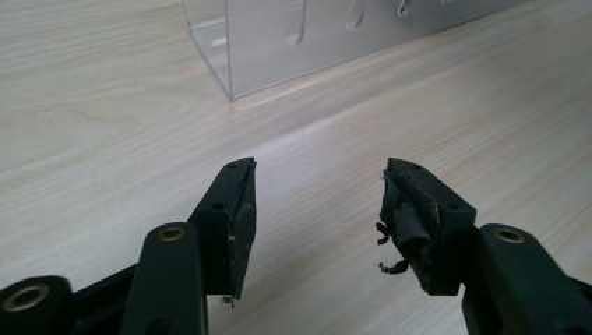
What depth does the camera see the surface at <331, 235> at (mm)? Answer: 146 millimetres
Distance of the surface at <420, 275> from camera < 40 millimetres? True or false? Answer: False
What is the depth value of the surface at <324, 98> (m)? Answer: 0.189 metres
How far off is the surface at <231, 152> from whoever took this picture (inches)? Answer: 6.3 inches
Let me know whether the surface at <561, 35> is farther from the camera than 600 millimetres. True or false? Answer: False
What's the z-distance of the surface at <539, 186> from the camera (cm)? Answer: 18.0 centimetres
